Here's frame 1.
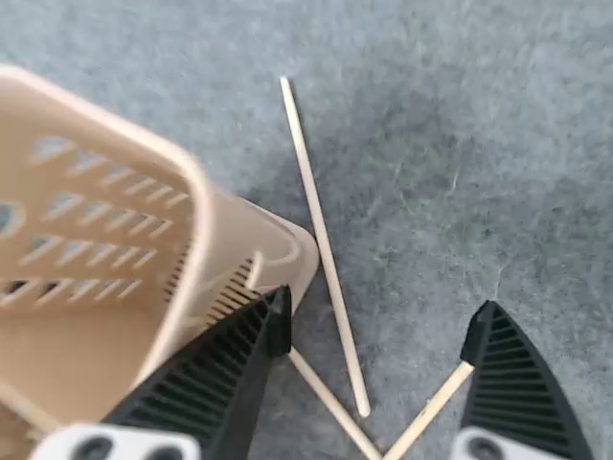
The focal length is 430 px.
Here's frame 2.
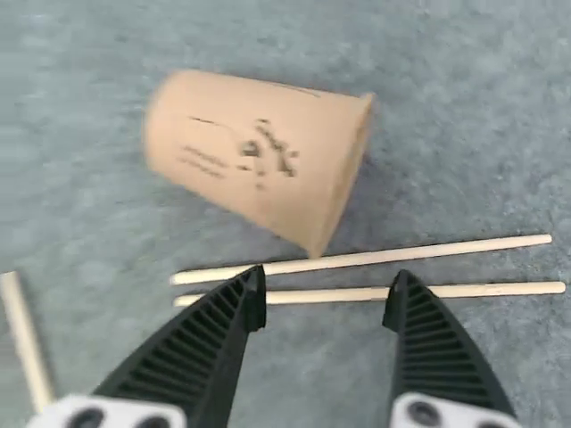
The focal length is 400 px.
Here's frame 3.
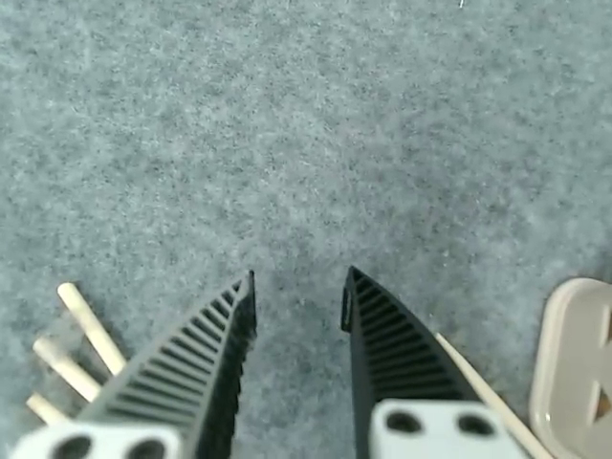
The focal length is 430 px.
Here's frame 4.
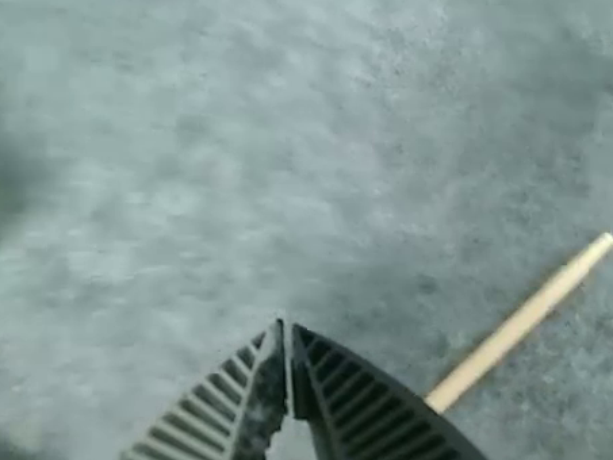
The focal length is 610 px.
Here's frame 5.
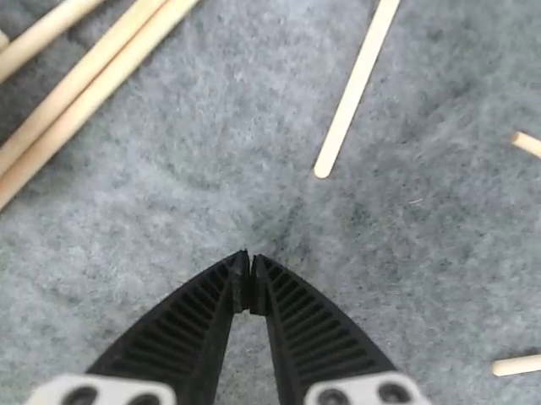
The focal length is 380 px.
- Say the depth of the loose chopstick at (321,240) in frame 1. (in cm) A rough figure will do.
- 24 cm
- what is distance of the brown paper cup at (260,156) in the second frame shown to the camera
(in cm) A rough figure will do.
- 16 cm
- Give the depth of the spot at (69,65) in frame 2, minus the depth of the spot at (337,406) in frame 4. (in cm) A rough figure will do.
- 13 cm
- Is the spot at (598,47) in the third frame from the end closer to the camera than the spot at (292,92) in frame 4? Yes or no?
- no
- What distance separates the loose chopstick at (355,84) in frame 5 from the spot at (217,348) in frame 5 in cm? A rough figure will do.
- 9 cm
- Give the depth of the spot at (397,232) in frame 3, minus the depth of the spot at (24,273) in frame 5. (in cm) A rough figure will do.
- 5 cm
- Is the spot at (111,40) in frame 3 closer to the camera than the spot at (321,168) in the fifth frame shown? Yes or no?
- no
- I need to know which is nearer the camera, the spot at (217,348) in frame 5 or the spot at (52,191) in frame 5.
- the spot at (217,348) in frame 5
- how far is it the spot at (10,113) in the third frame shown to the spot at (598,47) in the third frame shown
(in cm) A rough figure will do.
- 25 cm
